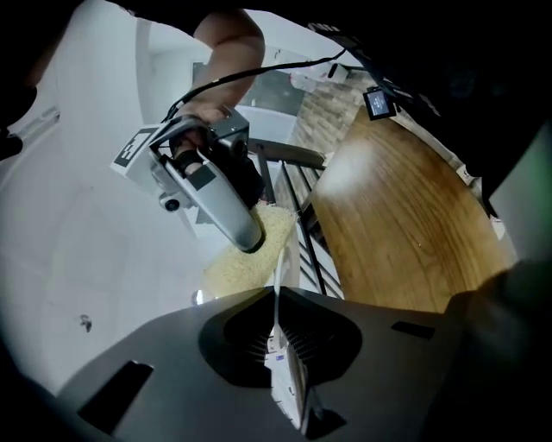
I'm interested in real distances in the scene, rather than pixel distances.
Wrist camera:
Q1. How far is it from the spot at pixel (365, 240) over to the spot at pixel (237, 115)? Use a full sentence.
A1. The spot at pixel (365, 240) and the spot at pixel (237, 115) are 22.0 in apart.

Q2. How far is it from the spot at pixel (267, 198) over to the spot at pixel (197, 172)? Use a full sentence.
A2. The spot at pixel (267, 198) and the spot at pixel (197, 172) are 30.9 in apart.

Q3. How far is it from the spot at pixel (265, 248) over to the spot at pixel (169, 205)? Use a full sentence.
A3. The spot at pixel (265, 248) and the spot at pixel (169, 205) are 5.1 in apart.

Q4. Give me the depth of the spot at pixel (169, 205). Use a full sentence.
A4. As far as I can tell, the spot at pixel (169, 205) is 5.2 in from the camera.

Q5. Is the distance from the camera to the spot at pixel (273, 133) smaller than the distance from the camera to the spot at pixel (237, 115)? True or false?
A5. False.

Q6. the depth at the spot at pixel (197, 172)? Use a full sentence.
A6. Relative to the camera, the spot at pixel (197, 172) sits at a depth of 3.5 in.

